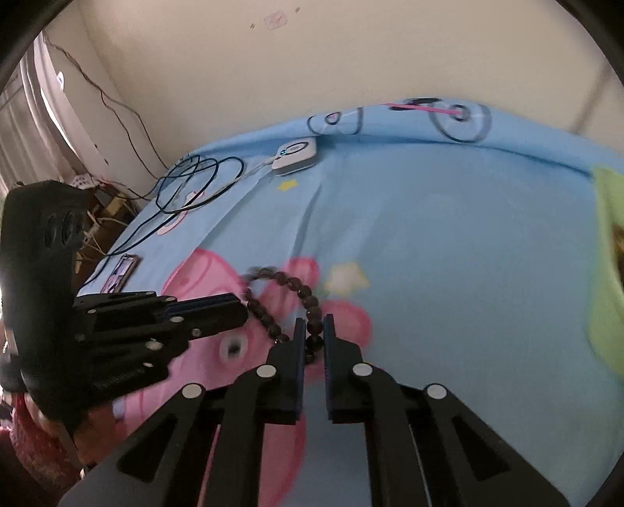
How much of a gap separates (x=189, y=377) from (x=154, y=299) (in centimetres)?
6.1

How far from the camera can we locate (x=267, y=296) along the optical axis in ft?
0.545

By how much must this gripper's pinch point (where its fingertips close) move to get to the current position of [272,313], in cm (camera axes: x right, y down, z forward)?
(-2.8, -0.4, 2.6)

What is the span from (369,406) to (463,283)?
9.8 cm

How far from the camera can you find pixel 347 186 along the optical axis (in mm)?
217

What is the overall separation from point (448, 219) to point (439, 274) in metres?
0.050

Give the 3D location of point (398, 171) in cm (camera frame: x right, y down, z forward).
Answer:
(8.2, -9.0, 20.8)

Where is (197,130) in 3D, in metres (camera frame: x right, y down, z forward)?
(-0.255, -0.298, 0.427)

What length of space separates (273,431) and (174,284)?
0.578ft

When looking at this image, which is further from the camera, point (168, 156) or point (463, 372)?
point (168, 156)

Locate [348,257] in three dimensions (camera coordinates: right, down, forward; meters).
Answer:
(0.024, -0.005, 0.164)

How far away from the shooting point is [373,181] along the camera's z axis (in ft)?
0.686

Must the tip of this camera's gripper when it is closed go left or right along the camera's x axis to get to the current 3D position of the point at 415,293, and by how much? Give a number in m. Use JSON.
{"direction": "right", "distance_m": 0.058}

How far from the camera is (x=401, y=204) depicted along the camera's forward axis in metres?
0.178

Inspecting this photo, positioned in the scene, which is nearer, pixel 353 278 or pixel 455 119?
pixel 353 278

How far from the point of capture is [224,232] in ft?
0.793

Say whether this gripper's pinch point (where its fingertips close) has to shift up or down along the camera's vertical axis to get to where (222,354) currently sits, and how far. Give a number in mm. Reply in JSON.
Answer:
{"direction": "down", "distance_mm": 25}

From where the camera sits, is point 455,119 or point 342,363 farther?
point 455,119

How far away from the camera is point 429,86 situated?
199 millimetres

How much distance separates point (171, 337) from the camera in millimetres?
106

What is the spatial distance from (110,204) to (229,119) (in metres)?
0.470

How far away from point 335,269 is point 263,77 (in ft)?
1.065

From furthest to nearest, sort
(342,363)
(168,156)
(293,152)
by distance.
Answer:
(168,156)
(293,152)
(342,363)

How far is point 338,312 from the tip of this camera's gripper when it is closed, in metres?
0.020

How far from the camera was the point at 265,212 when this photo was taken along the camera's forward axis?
238mm

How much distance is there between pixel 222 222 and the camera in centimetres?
25.9

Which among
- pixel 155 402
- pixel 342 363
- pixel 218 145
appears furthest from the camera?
pixel 218 145
